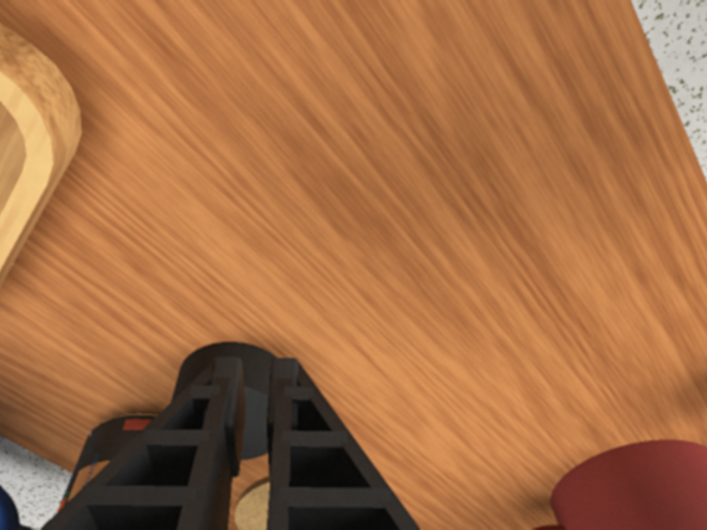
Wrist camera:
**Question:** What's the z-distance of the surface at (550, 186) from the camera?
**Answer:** 18.9 cm.

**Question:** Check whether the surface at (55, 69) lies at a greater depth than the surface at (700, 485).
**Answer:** No.

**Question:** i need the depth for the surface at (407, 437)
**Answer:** 26.8 cm.

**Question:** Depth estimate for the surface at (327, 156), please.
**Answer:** 17.5 cm.

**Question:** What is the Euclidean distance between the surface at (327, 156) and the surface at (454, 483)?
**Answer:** 20.9 cm.

